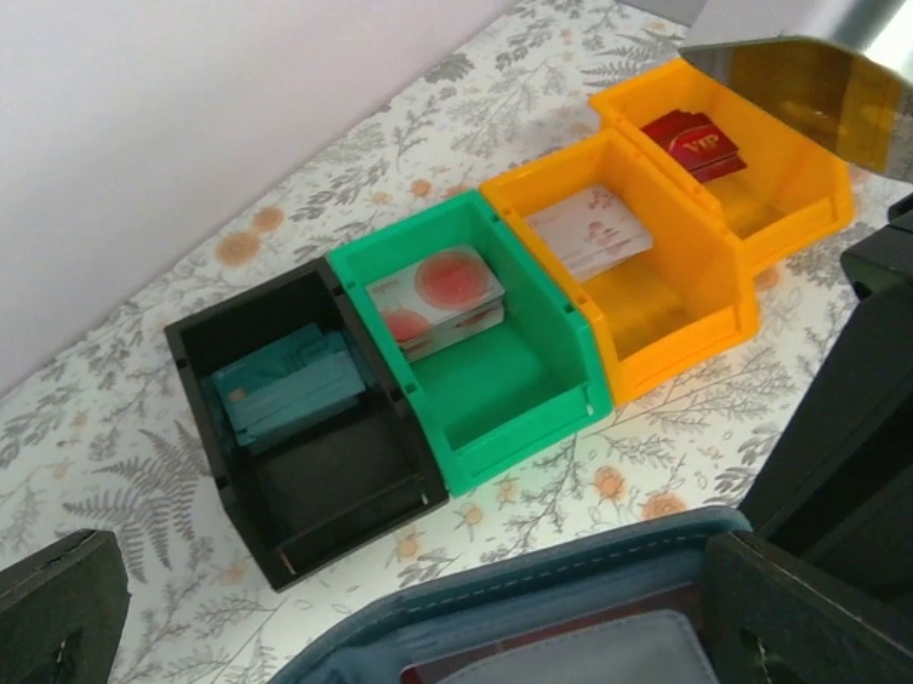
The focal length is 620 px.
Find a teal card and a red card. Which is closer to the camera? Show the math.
Teal card: pixel (287, 389), depth: about 44.3 cm
Red card: pixel (695, 143), depth: about 51.3 cm
Comparison: 44.3 < 51.3
Closer to the camera: teal card
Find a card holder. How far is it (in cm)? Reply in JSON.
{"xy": [567, 593], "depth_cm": 10.2}
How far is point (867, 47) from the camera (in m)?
0.068
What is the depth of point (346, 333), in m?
0.425
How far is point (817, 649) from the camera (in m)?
0.068
